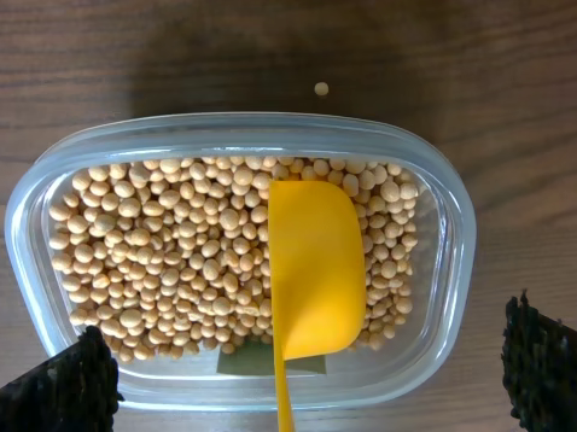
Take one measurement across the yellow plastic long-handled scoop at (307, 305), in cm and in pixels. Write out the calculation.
Physical size ≈ 3.3 cm
Edge pixels: (272, 307), (364, 302)
Size in pixels = sqrt((364 - 272)^2 + (307 - 302)^2) = 92 px
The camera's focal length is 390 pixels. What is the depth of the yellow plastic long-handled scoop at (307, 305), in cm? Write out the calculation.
Depth = focal length * physical size / size in pixels = 390 * 3.3 / 92 = 14.0 cm
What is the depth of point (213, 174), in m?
0.14
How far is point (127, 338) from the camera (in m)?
0.16
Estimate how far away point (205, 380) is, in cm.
16.9
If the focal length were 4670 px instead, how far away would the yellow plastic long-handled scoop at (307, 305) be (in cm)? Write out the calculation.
Depth = focal length * physical size / size in pixels = 4670 * 3.3 / 92 = 167.5 cm
